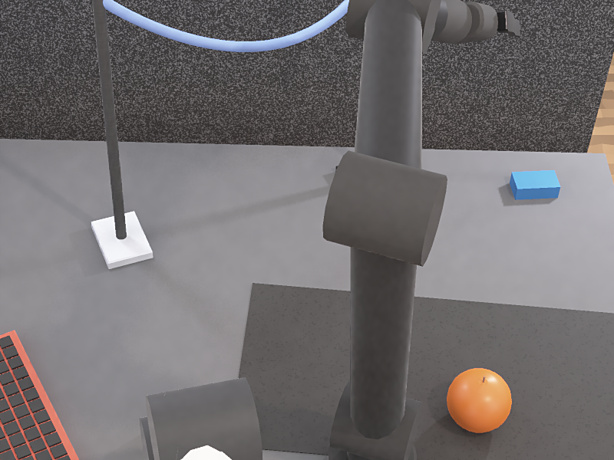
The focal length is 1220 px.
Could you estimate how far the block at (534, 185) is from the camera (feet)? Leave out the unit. 5.9
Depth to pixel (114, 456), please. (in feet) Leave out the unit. 4.8
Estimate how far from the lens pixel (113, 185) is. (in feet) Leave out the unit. 5.4
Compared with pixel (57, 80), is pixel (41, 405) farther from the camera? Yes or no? no
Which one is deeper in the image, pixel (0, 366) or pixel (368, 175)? pixel (0, 366)
